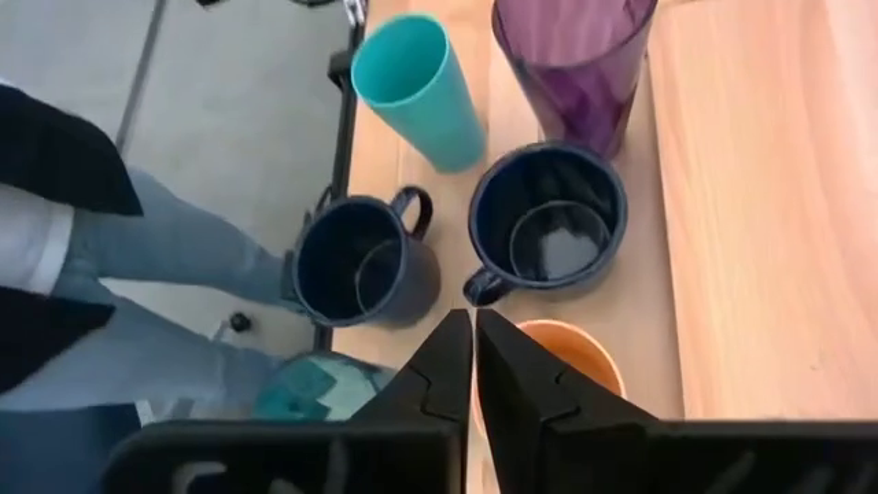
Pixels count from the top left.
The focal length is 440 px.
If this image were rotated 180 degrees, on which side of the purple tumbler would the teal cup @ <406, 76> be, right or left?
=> right
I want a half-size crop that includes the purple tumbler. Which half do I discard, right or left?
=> left
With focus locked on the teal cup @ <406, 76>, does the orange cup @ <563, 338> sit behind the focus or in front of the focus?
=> in front of the focus
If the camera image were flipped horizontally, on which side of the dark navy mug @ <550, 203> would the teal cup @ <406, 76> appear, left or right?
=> right
